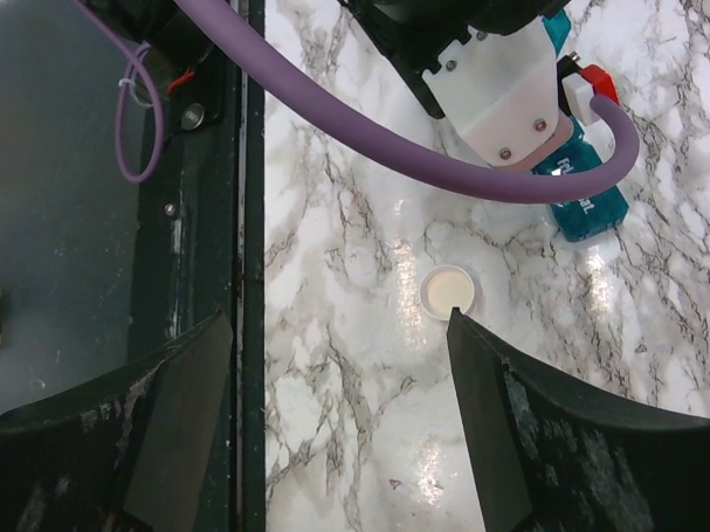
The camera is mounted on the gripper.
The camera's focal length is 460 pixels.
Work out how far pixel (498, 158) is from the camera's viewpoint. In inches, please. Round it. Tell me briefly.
Measured from the camera, pixel (498, 158) is 9 inches away.
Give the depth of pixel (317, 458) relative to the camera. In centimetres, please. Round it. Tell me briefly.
From the lens, pixel (317, 458) is about 35 centimetres away.
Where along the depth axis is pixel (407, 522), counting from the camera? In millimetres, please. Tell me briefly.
In this image, the depth of pixel (407, 522) is roughly 310 millimetres.
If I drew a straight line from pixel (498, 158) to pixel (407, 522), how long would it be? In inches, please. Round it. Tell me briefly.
Pixel (498, 158) and pixel (407, 522) are 10 inches apart.
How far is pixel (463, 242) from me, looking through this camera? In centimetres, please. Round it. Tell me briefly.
Relative to the camera, pixel (463, 242) sits at a depth of 34 centimetres.
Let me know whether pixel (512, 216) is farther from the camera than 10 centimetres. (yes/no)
Yes.
